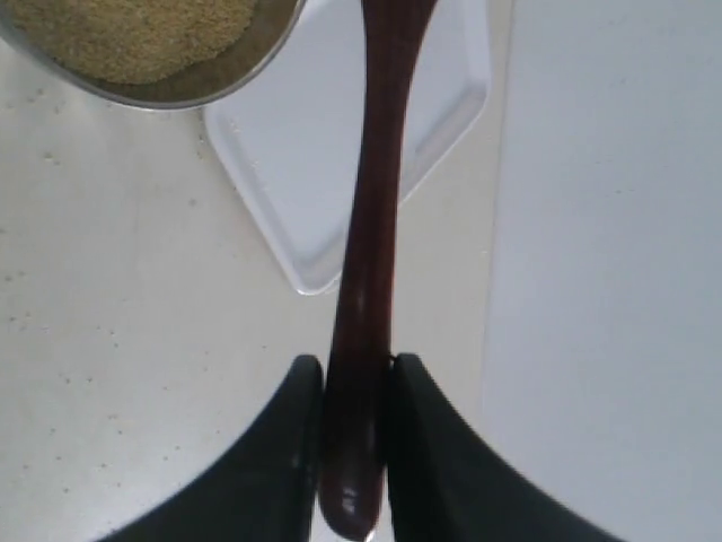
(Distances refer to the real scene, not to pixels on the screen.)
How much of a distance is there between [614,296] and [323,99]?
381mm

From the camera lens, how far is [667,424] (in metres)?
0.599

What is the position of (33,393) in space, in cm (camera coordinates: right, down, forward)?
(-16.1, 7.2, 27.8)

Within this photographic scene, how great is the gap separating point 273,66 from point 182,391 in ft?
0.684

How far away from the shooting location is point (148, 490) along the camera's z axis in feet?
1.195

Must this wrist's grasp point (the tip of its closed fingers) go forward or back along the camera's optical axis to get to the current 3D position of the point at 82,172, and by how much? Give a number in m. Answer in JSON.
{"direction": "forward", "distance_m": 0.138}

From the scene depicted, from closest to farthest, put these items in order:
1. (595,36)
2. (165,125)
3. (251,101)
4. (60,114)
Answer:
1. (60,114)
2. (165,125)
3. (251,101)
4. (595,36)

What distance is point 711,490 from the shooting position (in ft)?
1.961

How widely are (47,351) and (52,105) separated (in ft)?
0.394

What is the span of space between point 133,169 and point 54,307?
7.6 centimetres

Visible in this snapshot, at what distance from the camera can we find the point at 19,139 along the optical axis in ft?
0.764

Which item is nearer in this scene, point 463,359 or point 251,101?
point 251,101

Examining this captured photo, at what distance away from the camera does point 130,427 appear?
33.4 cm

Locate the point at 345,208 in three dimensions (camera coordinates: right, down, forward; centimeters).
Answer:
(-0.9, -3.0, 41.8)

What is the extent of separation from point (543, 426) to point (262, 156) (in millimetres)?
593

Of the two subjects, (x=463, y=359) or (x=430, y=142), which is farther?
(x=463, y=359)

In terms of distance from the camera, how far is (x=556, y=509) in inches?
2.60

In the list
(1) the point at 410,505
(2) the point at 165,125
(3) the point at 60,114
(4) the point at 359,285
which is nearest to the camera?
(1) the point at 410,505

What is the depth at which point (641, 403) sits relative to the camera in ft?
2.004

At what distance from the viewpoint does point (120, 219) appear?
0.281m

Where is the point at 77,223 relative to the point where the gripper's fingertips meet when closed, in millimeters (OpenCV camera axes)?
(-132, -43, 144)

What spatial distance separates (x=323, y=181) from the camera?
387 mm

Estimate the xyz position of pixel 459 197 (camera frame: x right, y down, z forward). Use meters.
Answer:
(0.101, -0.050, 0.555)

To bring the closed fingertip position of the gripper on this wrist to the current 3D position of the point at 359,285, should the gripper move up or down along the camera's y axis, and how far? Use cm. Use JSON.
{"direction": "up", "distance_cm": 2.5}

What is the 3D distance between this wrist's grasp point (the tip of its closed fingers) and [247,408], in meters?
0.317

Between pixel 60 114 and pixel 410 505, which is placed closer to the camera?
pixel 410 505

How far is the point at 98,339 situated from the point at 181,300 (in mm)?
49
